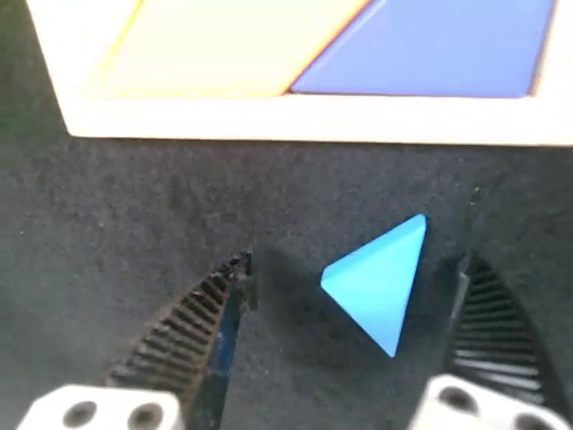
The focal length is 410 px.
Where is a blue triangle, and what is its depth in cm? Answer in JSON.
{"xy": [371, 279], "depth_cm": 11.9}
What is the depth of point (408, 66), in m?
0.089
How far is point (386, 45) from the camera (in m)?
0.088
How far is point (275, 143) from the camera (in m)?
0.110
